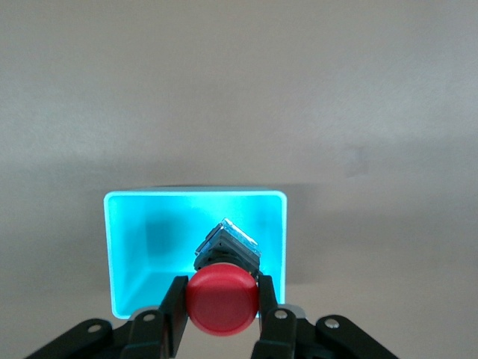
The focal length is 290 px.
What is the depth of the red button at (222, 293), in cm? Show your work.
Physical span ≈ 3.5 cm
Edges: (222, 263), (222, 335)
Apparent span = 335 - 263 = 72 px
Depth = focal length * physical span / apparent span = 290 * 3.5 / 72 = 14.1 cm
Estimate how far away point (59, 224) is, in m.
0.294
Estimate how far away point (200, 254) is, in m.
0.175
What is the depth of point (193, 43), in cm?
27.2
